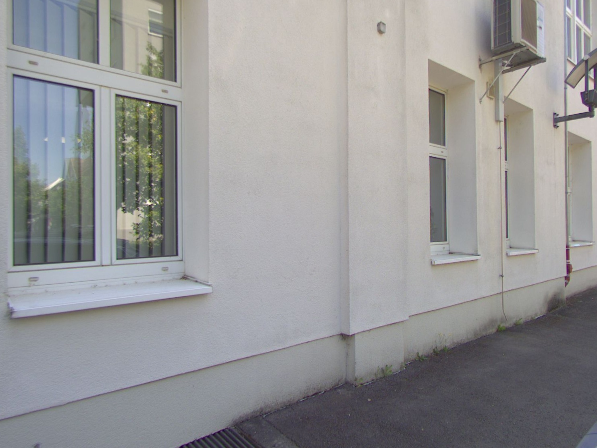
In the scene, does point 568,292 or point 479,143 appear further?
point 568,292

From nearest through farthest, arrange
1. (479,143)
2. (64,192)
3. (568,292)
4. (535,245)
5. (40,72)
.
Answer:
(40,72) < (64,192) < (479,143) < (535,245) < (568,292)

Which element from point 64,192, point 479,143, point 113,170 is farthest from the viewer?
point 479,143

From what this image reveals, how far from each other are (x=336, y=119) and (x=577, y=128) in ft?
24.4

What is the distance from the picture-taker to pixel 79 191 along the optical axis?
2829mm

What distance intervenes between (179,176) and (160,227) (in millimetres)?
617

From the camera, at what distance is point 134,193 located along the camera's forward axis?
333 cm

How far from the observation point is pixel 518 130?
6904 mm

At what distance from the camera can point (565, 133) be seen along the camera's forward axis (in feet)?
28.8

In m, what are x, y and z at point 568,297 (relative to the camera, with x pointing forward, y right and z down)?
(7.59, 5.04, 1.33)

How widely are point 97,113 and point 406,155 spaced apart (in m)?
3.03

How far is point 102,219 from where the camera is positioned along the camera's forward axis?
2.70 meters

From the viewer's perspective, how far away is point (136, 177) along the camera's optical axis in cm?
336

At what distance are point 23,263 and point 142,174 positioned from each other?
4.00 feet

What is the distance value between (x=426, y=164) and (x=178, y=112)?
3.43 m

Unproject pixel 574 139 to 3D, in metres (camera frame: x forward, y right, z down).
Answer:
(9.46, 6.44, -1.90)

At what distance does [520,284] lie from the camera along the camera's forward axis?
6.23 metres

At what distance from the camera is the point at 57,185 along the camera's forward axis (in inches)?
116

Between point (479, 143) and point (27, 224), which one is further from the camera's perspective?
point (479, 143)

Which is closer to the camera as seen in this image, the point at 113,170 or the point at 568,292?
the point at 113,170

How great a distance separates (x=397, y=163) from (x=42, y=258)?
10.6 ft

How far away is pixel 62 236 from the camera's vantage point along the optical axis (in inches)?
118

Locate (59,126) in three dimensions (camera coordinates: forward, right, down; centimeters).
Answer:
(297, -180, -70)
